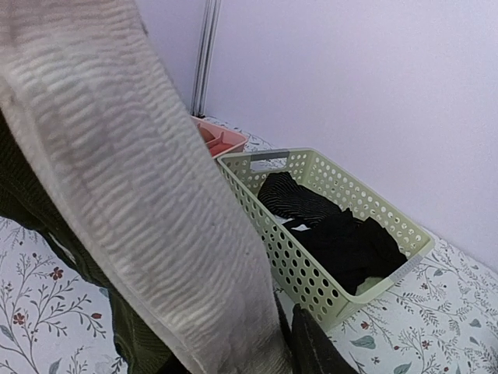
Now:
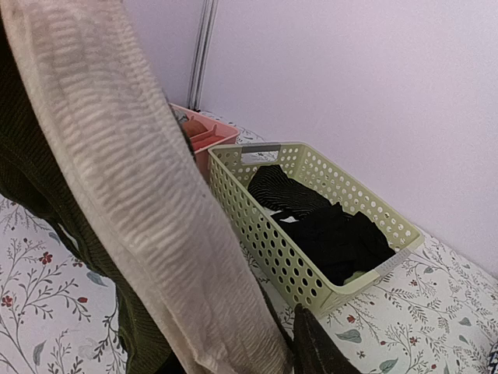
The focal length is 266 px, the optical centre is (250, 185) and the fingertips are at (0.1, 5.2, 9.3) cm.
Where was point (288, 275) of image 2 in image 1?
[303, 285]
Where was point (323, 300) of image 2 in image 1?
[339, 309]
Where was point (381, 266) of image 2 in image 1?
[395, 274]
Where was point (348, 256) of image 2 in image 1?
[360, 263]
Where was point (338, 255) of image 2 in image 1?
[350, 263]
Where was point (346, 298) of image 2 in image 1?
[360, 306]
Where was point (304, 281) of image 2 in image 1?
[320, 291]
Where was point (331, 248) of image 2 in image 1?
[344, 256]
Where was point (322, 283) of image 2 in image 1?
[338, 293]
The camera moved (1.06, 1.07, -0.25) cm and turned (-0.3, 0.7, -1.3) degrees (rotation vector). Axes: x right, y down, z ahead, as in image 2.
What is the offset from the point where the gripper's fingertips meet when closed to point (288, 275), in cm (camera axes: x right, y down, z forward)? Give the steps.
In image 1: (303, 285)
Lens distortion: small
With the camera's turn undone = (303, 285) rotated by (0.3, -0.7, 1.3) degrees = (297, 284)
Parallax in x = 297 − 288 = 9 px, too small to triangulate
Depth by eye ≈ 27.3 cm
Right of the camera ≈ 4.1 cm
Down from the camera ≈ 9.7 cm
Offset = (right, down, depth) − fingertips = (4.1, 9.7, 27.3) − (0.1, 5.2, 9.3) = (4.0, 4.5, 18.0) cm
Between the fingers? no
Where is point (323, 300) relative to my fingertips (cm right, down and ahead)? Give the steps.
In image 1: (339, 309)
Lens distortion: too large to triangulate
Depth by eye ≈ 23.2 cm
Right of the camera ≈ 7.0 cm
Down from the camera ≈ 11.0 cm
Offset = (right, down, depth) − fingertips = (7.0, 11.0, 23.2) − (0.1, 5.2, 9.3) = (6.9, 5.8, 13.9) cm
Between the fingers? no
